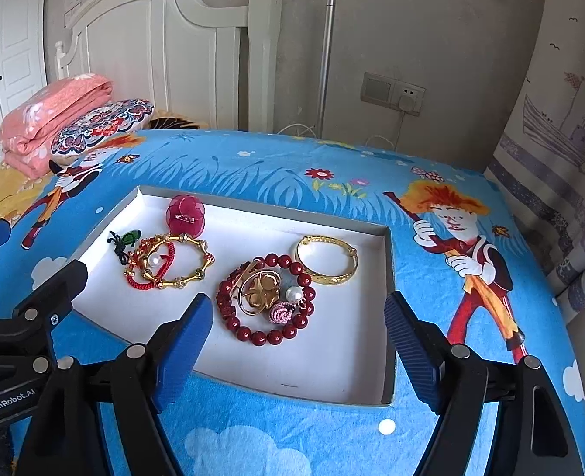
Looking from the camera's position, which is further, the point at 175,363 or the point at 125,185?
the point at 125,185

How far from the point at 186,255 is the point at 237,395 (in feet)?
0.469

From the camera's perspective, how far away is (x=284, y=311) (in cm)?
19.7

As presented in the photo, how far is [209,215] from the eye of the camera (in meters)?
0.285

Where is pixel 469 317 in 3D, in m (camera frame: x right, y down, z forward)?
(0.174, 0.080, 0.216)

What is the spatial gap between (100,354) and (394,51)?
0.840 metres

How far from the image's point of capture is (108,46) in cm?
76.8

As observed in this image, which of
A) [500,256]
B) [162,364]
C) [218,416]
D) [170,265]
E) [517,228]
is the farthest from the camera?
[517,228]

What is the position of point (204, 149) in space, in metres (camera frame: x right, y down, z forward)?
(-0.150, -0.148, 0.422)

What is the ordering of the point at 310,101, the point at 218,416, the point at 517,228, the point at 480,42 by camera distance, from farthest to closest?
the point at 310,101
the point at 480,42
the point at 517,228
the point at 218,416

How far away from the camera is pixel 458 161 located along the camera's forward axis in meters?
0.680

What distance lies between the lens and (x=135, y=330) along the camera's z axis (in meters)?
0.190

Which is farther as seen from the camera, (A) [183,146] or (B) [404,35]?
(B) [404,35]

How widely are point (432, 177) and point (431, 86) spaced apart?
37.9 centimetres

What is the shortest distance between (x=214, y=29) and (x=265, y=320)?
0.865m

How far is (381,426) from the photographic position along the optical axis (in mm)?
149

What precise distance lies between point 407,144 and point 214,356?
0.761 meters

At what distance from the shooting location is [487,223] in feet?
1.084

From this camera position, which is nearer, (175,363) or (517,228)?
(175,363)

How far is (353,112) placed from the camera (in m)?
0.720

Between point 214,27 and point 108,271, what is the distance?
80.1 centimetres

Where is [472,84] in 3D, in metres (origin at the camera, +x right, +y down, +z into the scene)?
(0.491, -0.415, 0.524)

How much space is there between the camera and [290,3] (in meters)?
0.557
